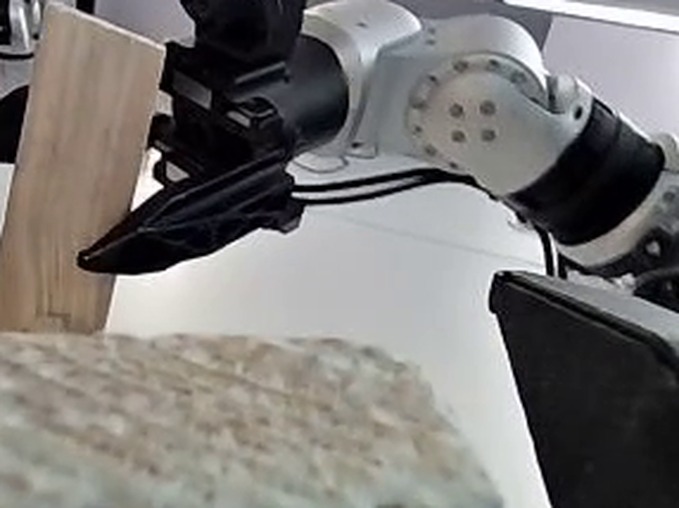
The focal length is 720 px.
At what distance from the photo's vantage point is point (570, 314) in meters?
0.086

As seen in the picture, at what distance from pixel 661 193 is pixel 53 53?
0.870ft

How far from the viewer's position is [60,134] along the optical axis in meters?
0.220

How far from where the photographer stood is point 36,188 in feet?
0.732

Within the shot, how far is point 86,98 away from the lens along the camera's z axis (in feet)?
0.718

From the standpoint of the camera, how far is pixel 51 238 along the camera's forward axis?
23.0 cm

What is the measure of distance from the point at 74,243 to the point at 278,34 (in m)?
0.102

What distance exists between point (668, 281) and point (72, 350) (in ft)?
1.029

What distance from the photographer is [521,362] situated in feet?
0.313

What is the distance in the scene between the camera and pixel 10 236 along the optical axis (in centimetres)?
22.7

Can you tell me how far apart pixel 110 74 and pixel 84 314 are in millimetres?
84

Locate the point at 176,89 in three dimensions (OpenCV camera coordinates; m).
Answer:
(-0.060, -0.061, 0.258)

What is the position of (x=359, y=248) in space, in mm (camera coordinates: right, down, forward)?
(18, -6, 714)

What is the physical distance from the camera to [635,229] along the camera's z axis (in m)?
0.345

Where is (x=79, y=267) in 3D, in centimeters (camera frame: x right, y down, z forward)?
(-8.8, 0.5, 23.4)

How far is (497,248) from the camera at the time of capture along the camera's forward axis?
2.616ft
